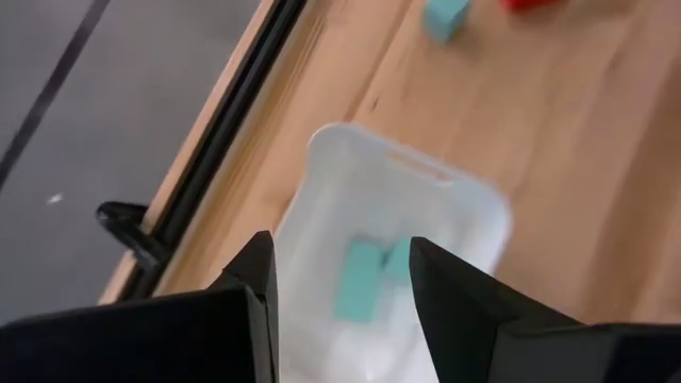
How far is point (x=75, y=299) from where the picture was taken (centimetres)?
130.8 centimetres.
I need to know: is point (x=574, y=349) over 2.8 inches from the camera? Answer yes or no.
No.
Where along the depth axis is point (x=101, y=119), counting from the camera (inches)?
54.9 inches.
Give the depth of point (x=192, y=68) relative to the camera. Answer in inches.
53.9 inches.
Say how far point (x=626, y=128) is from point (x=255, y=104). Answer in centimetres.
31.6 centimetres.
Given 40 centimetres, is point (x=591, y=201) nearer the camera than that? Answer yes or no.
Yes.
